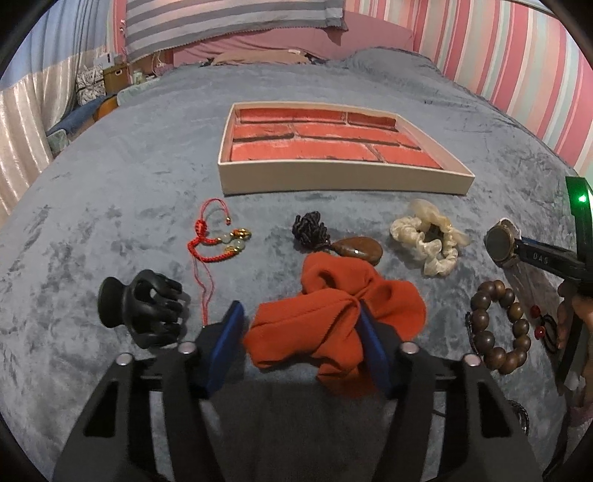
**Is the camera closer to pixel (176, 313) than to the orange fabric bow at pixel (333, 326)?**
no

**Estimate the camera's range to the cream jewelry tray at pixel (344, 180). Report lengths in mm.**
220mm from the camera.

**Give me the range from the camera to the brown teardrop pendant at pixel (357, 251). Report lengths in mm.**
Its depth is about 168mm.

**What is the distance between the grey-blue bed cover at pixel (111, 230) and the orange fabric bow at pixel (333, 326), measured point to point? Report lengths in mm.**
They're about 222mm apart.

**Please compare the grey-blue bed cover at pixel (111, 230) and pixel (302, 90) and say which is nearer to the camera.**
The nearer one is the grey-blue bed cover at pixel (111, 230).

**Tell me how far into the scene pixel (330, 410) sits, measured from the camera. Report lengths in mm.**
Around 101mm.

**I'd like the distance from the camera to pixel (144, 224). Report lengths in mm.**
Somewhere near 181mm.

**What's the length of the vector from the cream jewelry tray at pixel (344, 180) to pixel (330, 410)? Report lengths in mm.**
That's roughly 198mm.

